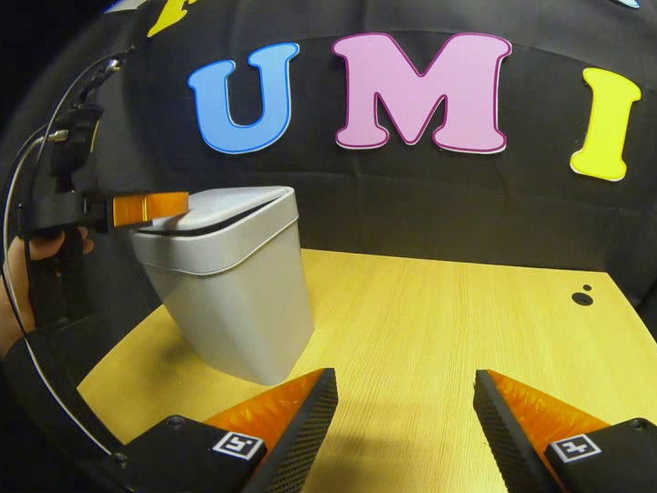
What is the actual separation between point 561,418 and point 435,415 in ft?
1.079

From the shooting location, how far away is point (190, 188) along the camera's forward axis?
0.801 meters

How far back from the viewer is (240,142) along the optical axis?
26.30 inches

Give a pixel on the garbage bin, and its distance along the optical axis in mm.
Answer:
(230, 289), 327 mm

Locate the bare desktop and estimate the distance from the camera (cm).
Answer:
(448, 334), 47.0 cm

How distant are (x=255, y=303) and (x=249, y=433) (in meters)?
0.282

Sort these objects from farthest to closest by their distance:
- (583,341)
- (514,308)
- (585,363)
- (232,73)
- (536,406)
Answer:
(232,73) > (514,308) > (583,341) > (585,363) > (536,406)

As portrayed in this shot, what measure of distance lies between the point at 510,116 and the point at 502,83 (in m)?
0.080

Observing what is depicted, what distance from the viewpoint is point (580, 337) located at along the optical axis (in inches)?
14.64

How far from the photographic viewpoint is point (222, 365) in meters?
0.449

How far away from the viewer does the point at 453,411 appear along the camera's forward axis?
1.056ft

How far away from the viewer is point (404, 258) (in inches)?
28.89

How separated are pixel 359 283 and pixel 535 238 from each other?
443 millimetres

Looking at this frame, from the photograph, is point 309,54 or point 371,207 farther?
point 371,207

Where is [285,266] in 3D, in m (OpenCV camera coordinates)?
(-0.064, 0.032, 0.415)

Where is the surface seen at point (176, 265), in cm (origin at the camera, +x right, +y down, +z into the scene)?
(-18.9, 2.3, 31.9)

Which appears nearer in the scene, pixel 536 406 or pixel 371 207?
pixel 536 406

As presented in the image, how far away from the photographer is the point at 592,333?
371 millimetres

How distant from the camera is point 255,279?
354 mm
